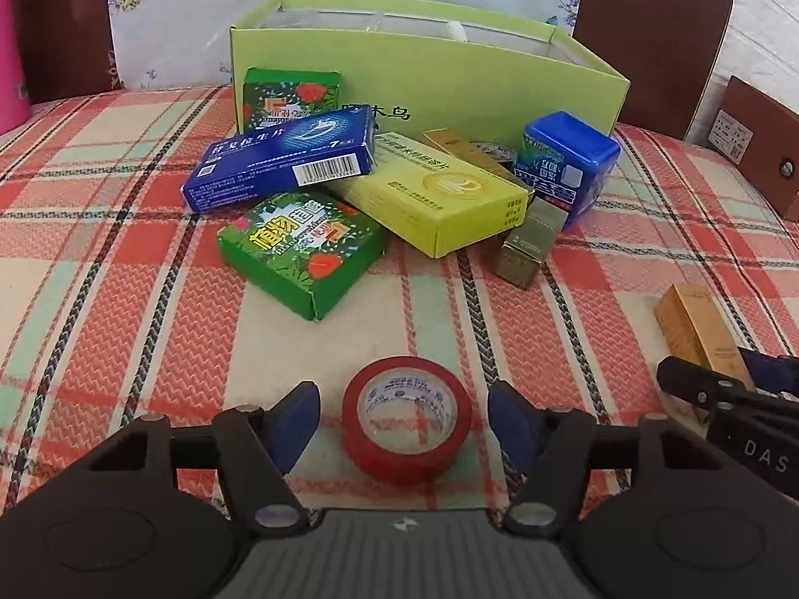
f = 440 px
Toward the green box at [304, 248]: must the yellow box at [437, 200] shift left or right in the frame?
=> left
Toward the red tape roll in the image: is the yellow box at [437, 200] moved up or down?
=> down
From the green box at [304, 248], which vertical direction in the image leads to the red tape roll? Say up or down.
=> down
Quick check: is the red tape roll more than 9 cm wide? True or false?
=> false
